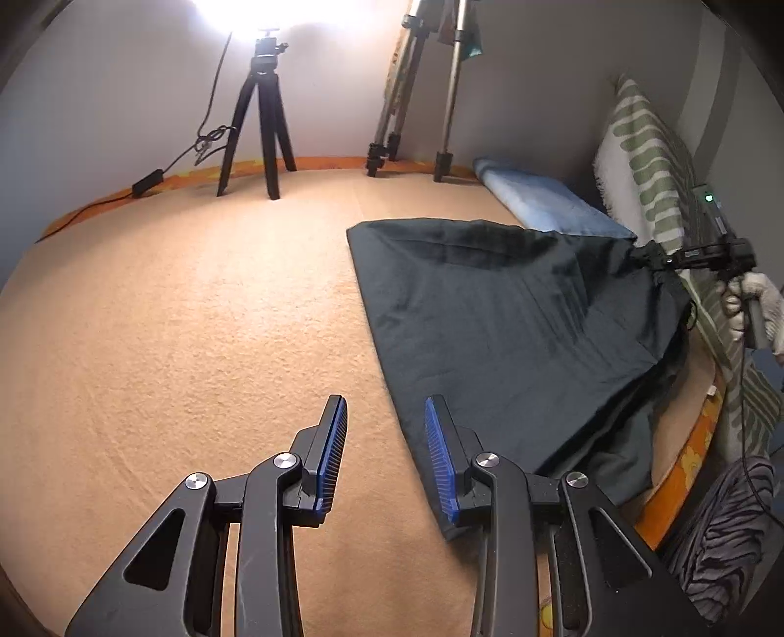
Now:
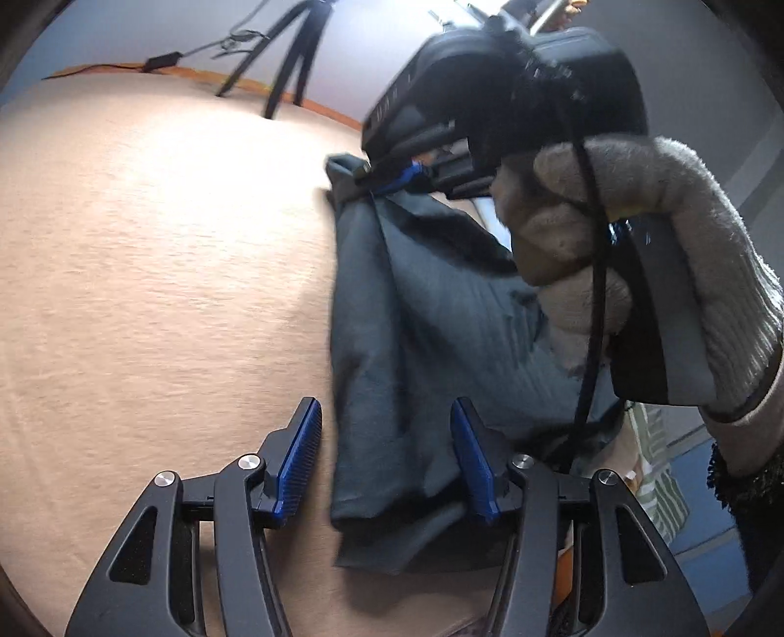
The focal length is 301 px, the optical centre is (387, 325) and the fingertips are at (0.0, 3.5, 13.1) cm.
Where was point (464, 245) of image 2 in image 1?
[494, 246]
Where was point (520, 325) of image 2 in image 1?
[570, 296]
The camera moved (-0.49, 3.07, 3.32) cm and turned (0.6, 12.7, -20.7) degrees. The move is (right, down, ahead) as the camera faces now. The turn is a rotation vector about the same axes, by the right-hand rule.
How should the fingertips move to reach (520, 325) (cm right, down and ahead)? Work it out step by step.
Same point in image 1: (570, 296)
Lens distortion: too large to triangulate
Estimated depth: about 25.1 cm
Right of the camera: about 12.0 cm
Down from the camera: about 0.0 cm
Offset = (right, down, depth) - fingertips = (12.0, 0.0, 25.1) - (0.0, 3.5, 13.1) = (12.0, -3.5, 12.0) cm
Between the fingers? no
